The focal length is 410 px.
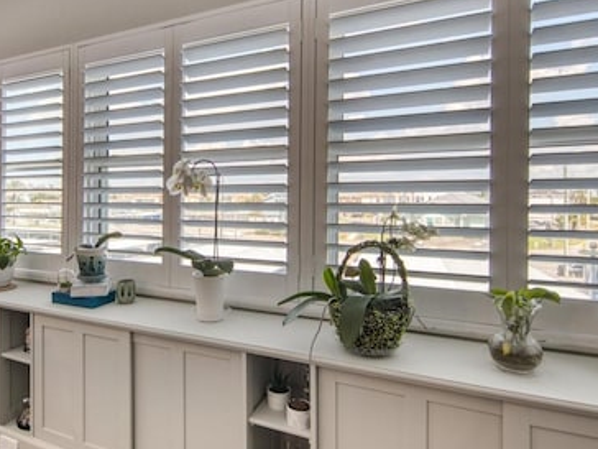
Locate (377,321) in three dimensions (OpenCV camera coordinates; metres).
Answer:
(0.23, 0.30, 1.42)

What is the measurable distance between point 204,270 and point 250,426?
0.60 m

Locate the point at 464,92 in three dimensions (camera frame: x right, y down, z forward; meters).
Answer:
(0.57, -0.48, 1.59)

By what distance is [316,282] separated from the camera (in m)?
1.81

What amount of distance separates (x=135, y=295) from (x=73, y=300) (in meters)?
0.30

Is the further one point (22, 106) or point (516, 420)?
point (22, 106)

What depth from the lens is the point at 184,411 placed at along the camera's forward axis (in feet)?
5.39

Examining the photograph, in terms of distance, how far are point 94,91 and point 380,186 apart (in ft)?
5.25

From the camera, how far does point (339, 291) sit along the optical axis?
1.46 metres

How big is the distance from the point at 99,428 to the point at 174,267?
78 centimetres

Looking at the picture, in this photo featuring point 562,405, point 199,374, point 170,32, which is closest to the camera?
point 562,405

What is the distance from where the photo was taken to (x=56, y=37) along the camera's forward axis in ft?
7.21

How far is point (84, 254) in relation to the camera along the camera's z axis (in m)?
1.91

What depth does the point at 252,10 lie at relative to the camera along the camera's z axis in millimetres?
1788

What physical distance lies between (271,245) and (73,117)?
4.60ft

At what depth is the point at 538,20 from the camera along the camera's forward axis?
5.00 feet

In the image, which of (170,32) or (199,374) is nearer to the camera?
(199,374)

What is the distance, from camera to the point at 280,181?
1.82 m

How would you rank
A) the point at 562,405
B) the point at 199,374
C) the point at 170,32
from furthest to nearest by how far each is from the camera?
the point at 170,32 > the point at 199,374 > the point at 562,405

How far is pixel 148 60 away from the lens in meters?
1.96

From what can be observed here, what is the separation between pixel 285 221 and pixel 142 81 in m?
1.05

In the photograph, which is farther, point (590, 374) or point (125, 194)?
point (125, 194)

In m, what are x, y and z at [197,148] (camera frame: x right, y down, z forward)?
(-0.51, -0.37, 1.93)
